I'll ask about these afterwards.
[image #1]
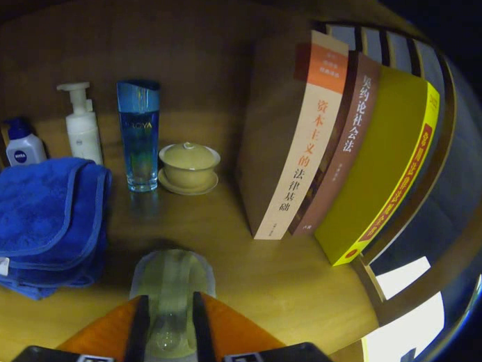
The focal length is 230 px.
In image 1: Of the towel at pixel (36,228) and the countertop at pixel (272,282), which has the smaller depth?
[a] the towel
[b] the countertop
[a]
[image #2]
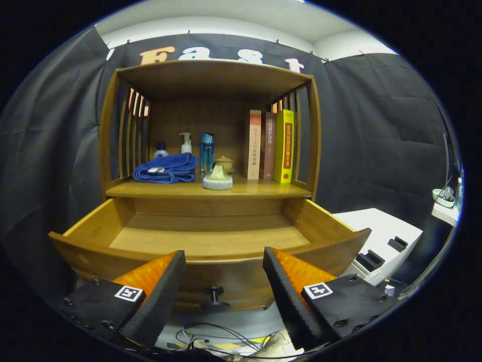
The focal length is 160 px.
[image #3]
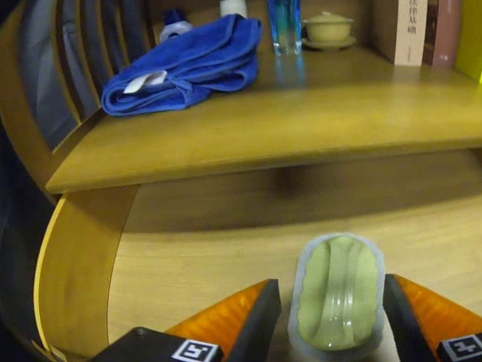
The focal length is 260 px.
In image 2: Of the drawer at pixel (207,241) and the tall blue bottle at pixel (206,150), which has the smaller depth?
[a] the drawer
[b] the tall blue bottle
[a]
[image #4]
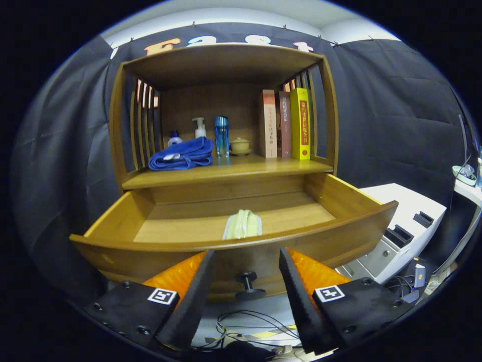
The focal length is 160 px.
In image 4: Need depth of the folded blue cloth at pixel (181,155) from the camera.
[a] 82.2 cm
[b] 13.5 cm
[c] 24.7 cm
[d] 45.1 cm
[d]
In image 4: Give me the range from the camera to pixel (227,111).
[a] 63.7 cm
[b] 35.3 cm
[a]
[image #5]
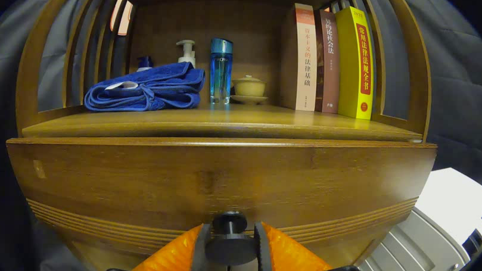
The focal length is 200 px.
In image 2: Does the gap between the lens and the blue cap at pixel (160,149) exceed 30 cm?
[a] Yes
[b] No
[a]
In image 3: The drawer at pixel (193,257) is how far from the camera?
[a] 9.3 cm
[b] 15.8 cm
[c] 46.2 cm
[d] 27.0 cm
[d]
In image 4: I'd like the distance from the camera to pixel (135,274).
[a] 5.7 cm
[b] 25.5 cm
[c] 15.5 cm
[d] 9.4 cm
[c]
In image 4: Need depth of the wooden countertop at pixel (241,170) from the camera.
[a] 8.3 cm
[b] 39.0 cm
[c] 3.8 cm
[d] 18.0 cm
[b]
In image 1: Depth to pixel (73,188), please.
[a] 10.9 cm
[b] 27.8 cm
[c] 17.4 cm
[c]
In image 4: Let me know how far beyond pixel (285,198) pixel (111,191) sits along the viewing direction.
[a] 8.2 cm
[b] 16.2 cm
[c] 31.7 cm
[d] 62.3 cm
[c]
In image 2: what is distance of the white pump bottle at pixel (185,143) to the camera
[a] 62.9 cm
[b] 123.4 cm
[a]
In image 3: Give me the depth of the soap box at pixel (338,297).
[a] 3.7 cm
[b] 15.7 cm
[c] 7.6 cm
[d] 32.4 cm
[b]
